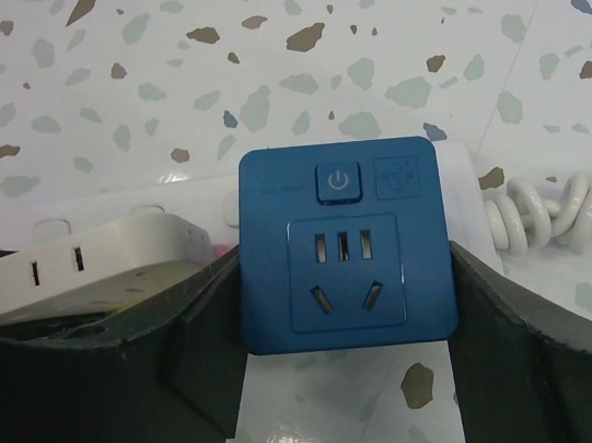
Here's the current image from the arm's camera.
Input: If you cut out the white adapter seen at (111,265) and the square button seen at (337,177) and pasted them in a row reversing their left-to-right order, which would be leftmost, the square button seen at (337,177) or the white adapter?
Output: The square button.
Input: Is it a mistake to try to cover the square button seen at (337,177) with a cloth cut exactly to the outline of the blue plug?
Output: No.
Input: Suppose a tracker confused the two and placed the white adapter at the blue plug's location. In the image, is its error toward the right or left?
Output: Right.
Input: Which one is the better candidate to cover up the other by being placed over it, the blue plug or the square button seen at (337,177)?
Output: The blue plug.
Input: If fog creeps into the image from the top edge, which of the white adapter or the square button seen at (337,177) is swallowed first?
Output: The square button.
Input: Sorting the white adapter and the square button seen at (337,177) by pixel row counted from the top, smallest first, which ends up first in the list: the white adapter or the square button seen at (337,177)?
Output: The square button.
